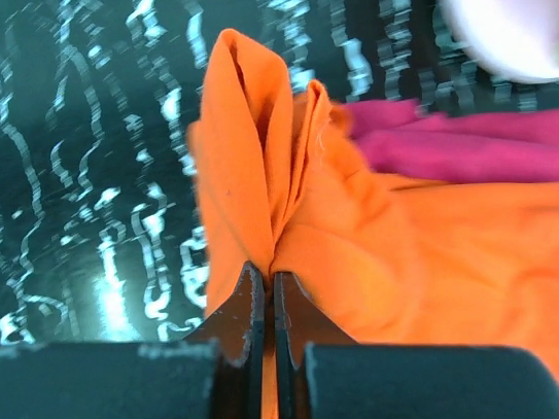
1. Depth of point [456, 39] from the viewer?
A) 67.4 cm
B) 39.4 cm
B)
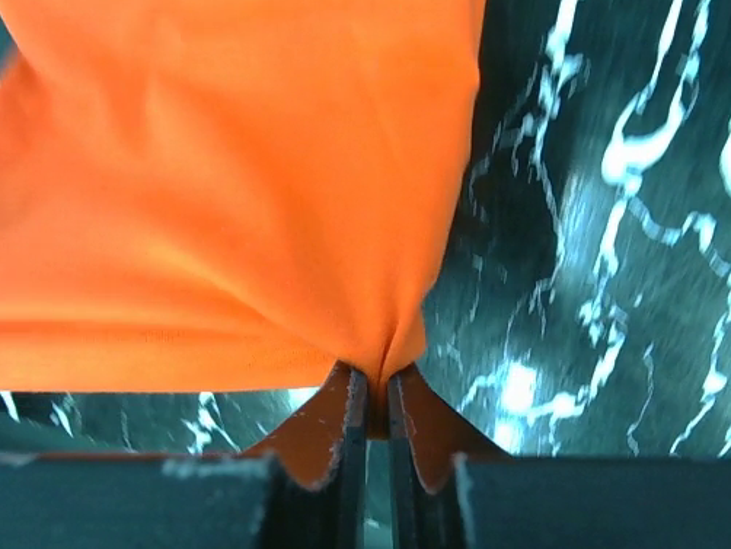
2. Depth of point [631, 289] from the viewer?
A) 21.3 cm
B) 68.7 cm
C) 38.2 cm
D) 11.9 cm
A)
